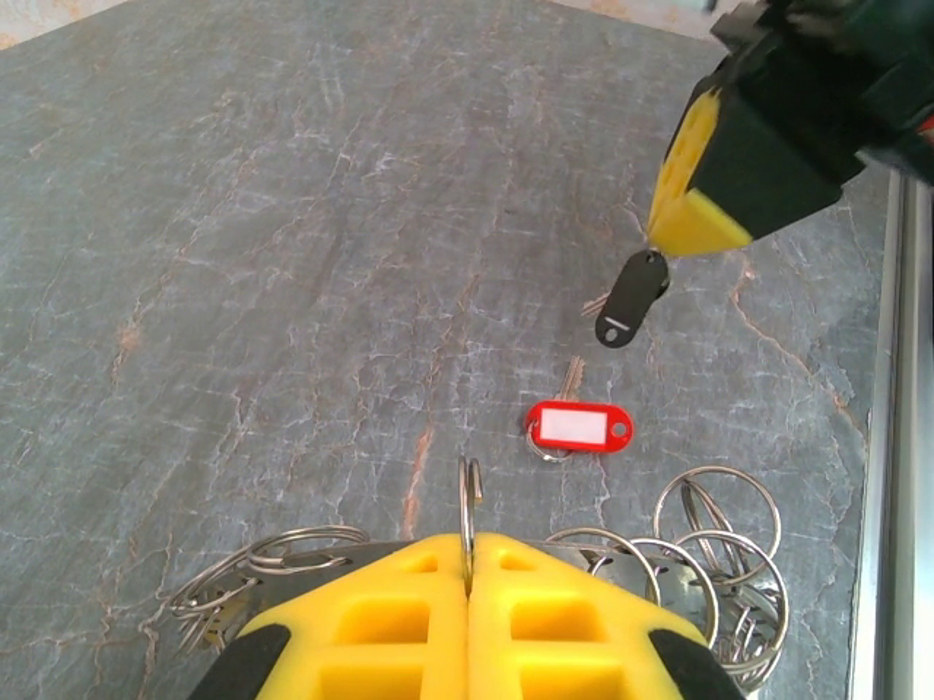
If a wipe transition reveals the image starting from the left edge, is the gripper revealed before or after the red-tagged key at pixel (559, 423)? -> before
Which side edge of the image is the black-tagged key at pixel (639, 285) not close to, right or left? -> left
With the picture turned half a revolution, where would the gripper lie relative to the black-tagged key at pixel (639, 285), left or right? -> right
